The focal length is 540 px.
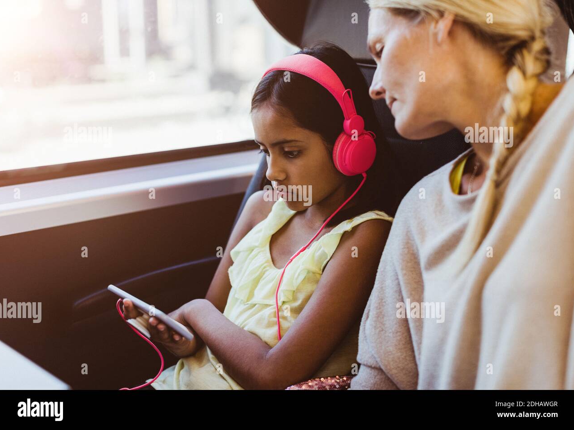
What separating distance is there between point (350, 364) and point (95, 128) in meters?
1.11

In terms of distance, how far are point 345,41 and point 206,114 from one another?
2.43 ft

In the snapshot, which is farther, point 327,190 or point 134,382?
point 134,382

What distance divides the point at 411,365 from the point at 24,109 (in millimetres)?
1320

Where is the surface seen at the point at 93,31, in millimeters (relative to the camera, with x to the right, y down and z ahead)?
(-574, -546, 1608)

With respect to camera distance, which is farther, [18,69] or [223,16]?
[223,16]

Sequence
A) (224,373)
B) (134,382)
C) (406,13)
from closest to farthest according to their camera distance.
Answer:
(406,13)
(224,373)
(134,382)

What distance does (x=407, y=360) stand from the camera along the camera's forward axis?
2.77ft

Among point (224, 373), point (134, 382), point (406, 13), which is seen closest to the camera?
point (406, 13)

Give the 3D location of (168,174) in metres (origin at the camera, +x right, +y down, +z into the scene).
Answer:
(-0.37, -0.13, 1.70)

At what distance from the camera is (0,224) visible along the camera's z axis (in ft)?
4.44

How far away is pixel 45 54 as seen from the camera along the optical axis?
5.14ft

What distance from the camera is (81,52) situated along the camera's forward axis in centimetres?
160

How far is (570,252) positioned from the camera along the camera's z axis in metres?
0.67

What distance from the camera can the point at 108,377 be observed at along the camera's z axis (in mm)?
1412

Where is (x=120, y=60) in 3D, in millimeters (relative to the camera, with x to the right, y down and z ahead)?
(-516, -482, 1682)

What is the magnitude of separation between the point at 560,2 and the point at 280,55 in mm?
1242

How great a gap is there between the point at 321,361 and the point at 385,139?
46 centimetres

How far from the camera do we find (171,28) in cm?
174

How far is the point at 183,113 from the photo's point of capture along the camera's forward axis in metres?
1.85

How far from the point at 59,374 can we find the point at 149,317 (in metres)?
0.54

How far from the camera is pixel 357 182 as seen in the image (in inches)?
43.8
